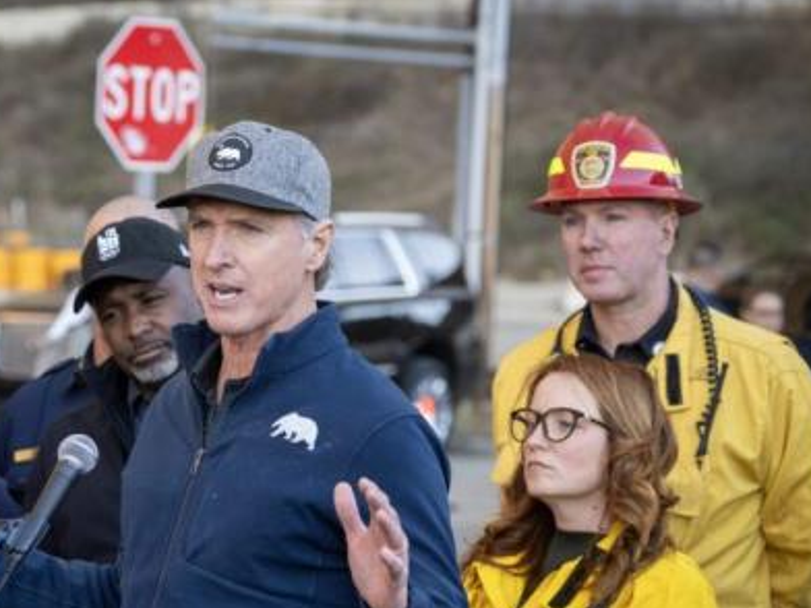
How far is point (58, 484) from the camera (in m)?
3.65
